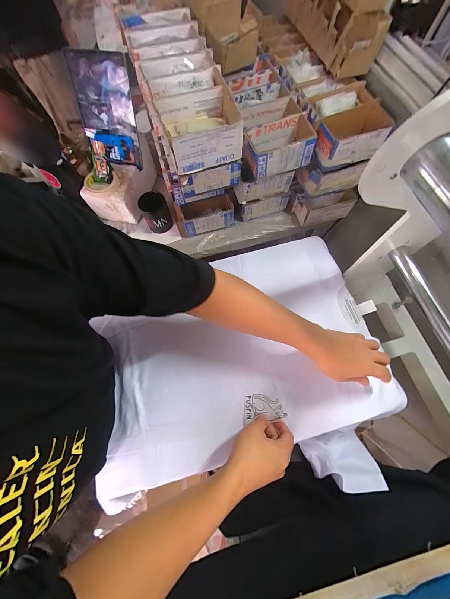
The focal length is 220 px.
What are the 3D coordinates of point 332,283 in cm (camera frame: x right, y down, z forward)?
(25.0, -3.7, 50.8)

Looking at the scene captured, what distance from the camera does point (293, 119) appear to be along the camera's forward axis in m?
0.55

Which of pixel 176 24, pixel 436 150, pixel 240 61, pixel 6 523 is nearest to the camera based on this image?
pixel 6 523

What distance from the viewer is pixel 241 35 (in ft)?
1.96

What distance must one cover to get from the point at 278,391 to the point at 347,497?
0.707 feet

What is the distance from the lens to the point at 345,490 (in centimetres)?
40.3

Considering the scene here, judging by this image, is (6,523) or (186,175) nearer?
(6,523)

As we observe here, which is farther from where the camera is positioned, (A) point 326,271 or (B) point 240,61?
(B) point 240,61

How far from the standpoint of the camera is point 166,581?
239mm

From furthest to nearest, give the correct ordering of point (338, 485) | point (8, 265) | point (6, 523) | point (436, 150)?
point (338, 485), point (436, 150), point (6, 523), point (8, 265)

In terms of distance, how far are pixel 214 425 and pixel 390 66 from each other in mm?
946

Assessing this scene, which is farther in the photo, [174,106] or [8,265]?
[174,106]

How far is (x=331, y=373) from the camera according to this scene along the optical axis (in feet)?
1.18

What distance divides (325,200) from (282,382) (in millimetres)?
599

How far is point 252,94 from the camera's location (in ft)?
2.00

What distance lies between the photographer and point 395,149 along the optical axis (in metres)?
0.22

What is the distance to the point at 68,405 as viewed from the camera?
249 millimetres

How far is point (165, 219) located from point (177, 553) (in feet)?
2.29

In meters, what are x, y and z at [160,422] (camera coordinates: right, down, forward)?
(-0.122, 0.233, 0.416)

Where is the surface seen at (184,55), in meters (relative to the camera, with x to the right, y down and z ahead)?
(-0.097, -0.584, 0.524)

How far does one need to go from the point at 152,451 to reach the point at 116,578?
0.16 m

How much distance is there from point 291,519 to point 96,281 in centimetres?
52.8

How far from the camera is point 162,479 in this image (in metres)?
0.38
